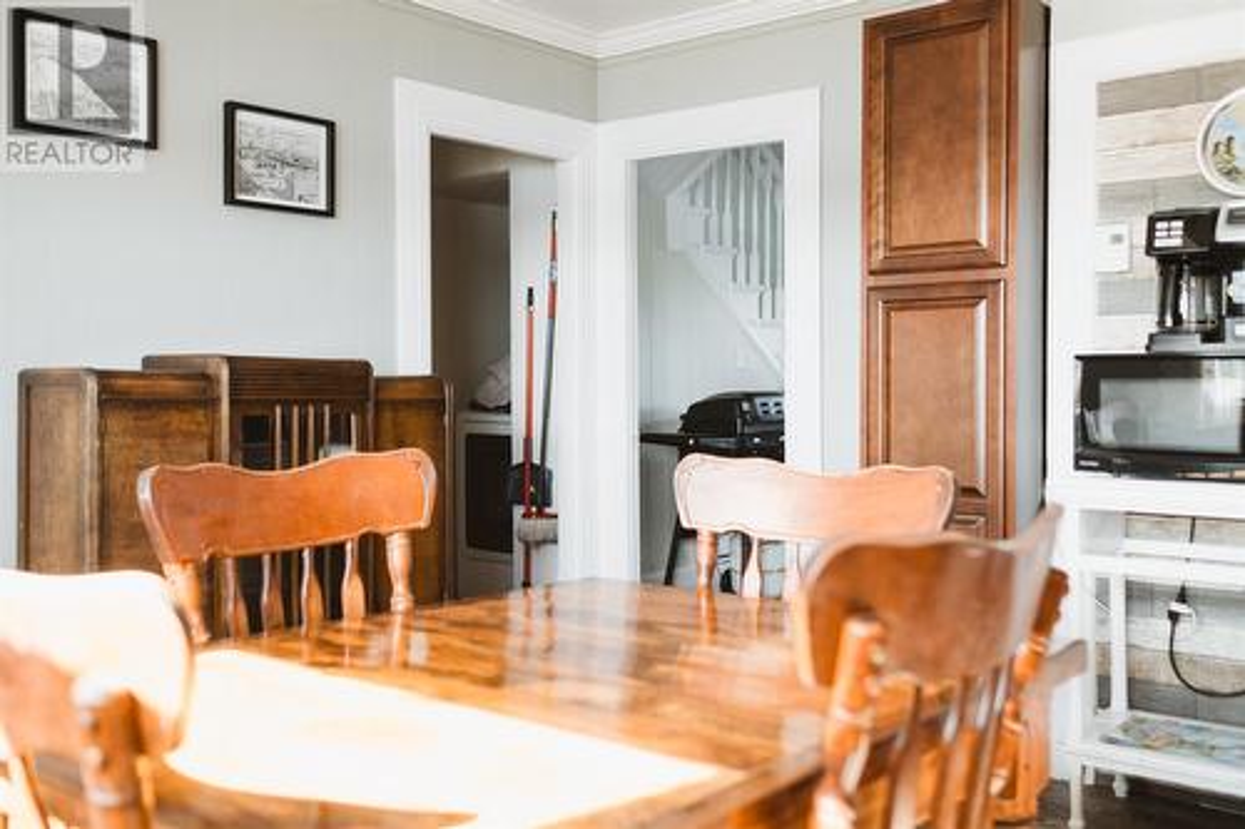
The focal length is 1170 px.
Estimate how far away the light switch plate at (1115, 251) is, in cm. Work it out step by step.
Edges: (1113, 223), (1113, 273)
Physical span ≈ 14.1 cm
Apparent span = 273 - 223 = 50 px
Depth = focal length * physical span / apparent span = 1170 * 14.1 / 50 = 329.9 cm
